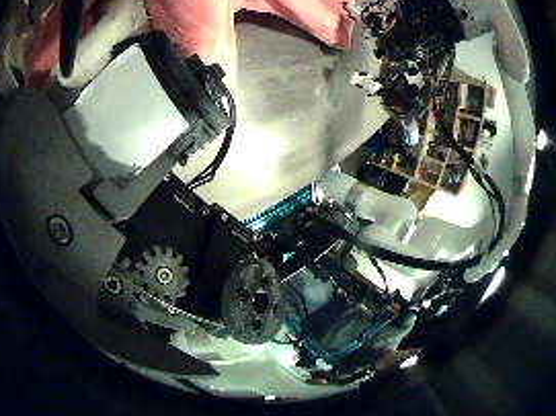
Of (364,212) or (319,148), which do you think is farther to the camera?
(364,212)

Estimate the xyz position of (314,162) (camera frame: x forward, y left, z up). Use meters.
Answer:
(0.351, -0.086, 0.098)

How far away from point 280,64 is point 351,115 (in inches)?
10.03

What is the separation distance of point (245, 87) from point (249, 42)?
0.070 metres

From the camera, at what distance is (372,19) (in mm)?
83

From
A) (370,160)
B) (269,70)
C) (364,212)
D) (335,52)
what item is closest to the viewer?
(269,70)

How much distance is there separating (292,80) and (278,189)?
21.8cm

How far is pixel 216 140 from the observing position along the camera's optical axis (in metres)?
0.201

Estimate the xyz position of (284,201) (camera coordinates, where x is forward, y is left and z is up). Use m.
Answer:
(0.515, -0.019, 0.019)

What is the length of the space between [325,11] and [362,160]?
2.404 meters

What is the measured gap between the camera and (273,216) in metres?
0.529

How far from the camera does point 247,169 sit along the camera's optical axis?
10.34 inches

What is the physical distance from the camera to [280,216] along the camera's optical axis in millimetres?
549

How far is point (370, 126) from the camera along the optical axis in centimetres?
41.4

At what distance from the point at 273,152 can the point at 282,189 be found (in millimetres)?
94

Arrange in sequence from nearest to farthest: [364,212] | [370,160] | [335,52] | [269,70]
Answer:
[269,70] < [335,52] < [364,212] < [370,160]

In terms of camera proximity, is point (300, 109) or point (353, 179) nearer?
point (300, 109)

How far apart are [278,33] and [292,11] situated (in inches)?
2.01

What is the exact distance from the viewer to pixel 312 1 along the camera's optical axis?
0.097 metres

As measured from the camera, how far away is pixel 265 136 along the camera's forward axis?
0.239 m

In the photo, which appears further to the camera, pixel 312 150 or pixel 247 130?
pixel 312 150

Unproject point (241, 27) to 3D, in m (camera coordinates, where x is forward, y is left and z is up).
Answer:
(0.103, 0.049, 0.228)

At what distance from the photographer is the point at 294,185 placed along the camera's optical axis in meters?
0.357
